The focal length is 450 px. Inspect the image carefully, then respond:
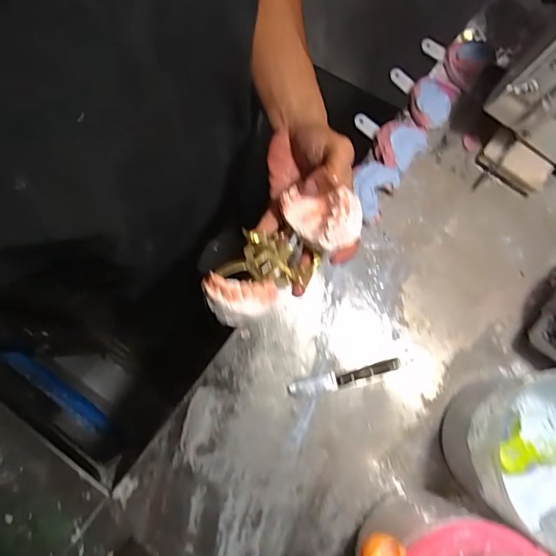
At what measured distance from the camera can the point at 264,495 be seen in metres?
0.526

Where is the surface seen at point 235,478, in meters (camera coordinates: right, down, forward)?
(-0.051, 0.237, 0.529)

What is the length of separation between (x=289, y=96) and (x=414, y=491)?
1.507ft

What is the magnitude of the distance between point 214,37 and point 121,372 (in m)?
1.205

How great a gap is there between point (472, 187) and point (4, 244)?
1.816 feet

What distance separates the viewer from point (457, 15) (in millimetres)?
1693

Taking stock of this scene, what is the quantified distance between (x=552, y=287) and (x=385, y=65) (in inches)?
56.59

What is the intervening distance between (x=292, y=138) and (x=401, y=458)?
391mm

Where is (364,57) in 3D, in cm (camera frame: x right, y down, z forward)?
(33.6, -85.7, 173.5)

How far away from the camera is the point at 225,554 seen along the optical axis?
50.8 cm

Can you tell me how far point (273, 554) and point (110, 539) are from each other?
185 mm

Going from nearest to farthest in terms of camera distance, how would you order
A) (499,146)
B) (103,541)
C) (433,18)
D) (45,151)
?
(45,151), (103,541), (499,146), (433,18)

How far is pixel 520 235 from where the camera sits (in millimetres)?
596

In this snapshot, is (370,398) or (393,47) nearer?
(370,398)

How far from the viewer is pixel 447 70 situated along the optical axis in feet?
2.074

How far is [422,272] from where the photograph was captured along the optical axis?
586 millimetres

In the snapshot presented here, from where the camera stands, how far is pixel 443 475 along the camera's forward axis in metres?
0.528

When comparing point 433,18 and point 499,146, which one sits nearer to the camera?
point 499,146

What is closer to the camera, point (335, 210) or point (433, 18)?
point (335, 210)

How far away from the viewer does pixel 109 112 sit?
10.72 inches

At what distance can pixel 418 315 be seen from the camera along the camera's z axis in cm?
57.3

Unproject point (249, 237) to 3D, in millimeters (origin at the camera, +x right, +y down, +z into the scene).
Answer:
(-26, -37, 403)

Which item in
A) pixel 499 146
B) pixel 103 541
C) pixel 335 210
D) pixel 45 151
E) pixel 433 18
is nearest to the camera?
pixel 45 151
